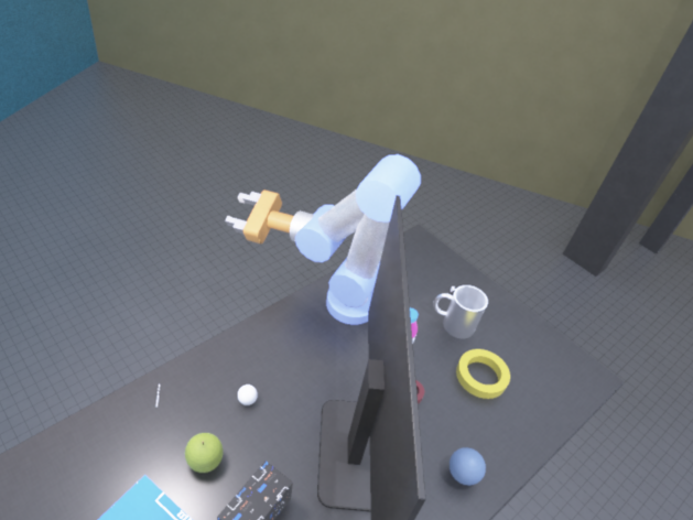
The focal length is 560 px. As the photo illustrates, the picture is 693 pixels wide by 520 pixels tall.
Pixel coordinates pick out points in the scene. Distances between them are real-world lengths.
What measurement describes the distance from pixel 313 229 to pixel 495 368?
1.692 ft

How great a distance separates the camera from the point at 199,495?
101.9 cm

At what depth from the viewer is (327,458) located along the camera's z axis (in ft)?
3.58

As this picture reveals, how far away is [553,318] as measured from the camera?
2674 mm

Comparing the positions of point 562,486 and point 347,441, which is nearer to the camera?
point 347,441

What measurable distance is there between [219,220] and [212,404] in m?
1.82

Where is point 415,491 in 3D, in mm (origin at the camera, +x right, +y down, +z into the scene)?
(77, 258, 637)

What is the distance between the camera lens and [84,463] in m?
1.03

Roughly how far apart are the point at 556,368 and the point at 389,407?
0.64m

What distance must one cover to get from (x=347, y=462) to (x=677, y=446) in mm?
1785

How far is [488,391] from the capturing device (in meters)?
1.23

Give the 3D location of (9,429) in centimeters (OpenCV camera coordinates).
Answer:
(-120.4, 60.4, 196.0)

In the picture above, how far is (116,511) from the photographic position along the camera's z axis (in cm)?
95.4

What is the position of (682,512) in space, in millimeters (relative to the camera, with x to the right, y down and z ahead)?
(1195, 901, 2093)

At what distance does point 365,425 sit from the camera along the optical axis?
984 millimetres

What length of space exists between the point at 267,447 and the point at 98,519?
1.043ft

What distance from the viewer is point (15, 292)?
237.8 cm

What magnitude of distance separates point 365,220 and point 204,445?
52.8 centimetres

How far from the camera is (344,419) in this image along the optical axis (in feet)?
3.79
